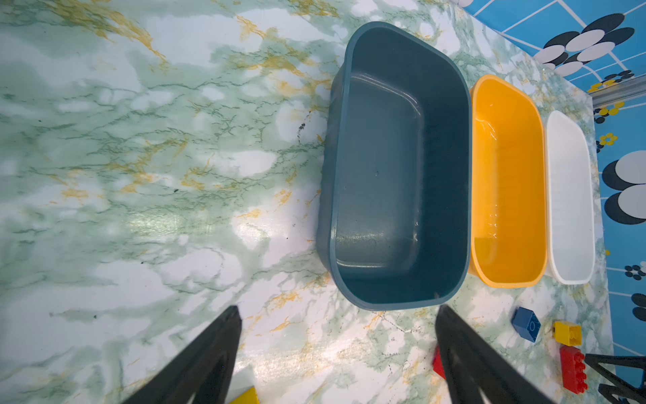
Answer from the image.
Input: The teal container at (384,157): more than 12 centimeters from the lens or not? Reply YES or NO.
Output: YES
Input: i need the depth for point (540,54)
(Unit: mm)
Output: Around 512 millimeters.
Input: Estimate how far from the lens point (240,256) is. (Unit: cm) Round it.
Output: 20 centimeters from the camera.
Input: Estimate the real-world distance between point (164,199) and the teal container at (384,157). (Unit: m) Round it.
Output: That's roughly 0.23 meters.
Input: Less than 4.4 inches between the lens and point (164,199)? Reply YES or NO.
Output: NO
